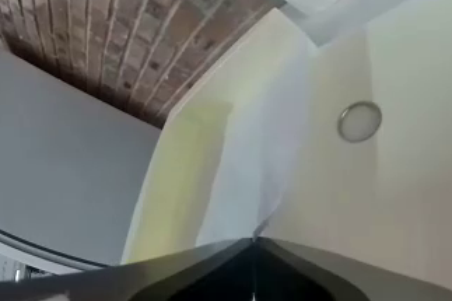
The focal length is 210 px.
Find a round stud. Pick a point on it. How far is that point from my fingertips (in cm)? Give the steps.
Where the fingertips would meet: pixel (246, 239), depth ≈ 10.7 cm
Round stud: pixel (358, 122), depth ≈ 12.4 cm
Ahead = object depth - fingertip depth = 12.4 - 10.7 = 1.7 cm
Right of the fingertips ≈ 6.9 cm
Down from the fingertips ≈ -6.4 cm
Total distance = √(ahead² + right² + down²) = √(1.7² + 6.9² + (-6.4)²) = 9.6 cm
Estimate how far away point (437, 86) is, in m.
0.093
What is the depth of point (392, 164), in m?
0.099
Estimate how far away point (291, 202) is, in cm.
14.0
